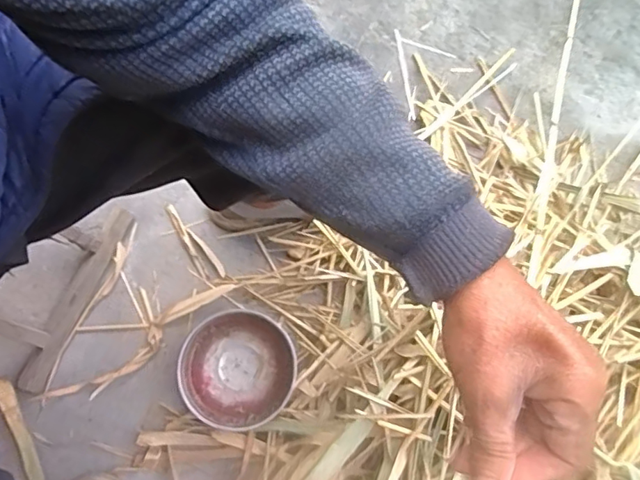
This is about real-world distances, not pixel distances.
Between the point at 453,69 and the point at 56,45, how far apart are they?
30.57 inches

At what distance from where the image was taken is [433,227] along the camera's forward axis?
0.279m

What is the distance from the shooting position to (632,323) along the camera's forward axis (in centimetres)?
66.5

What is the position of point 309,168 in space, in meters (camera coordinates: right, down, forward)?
(-0.006, -0.040, 0.290)

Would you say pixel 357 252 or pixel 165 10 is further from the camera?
pixel 357 252

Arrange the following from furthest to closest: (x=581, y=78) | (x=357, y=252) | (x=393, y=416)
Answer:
(x=581, y=78) > (x=357, y=252) > (x=393, y=416)

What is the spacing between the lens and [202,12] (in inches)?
10.95

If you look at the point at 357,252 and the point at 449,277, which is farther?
the point at 357,252

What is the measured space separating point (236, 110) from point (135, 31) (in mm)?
65

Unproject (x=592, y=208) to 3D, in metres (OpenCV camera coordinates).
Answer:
(0.383, -0.045, 0.737)

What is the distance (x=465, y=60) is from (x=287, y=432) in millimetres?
701

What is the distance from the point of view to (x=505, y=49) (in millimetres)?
937

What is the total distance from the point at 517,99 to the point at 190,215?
1.975 ft

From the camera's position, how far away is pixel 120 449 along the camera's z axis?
76.4 cm

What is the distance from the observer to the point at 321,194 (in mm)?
299

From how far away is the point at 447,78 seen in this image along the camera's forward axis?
92.6 centimetres

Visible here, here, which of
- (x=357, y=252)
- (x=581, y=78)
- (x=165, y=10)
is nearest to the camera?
(x=165, y=10)

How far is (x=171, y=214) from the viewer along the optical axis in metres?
0.851

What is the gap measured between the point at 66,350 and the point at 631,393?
795mm

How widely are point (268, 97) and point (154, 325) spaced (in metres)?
0.598

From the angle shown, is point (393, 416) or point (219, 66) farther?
point (393, 416)

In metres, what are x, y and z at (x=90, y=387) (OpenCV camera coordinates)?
(-0.346, 0.222, 0.787)

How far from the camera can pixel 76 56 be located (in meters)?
0.293
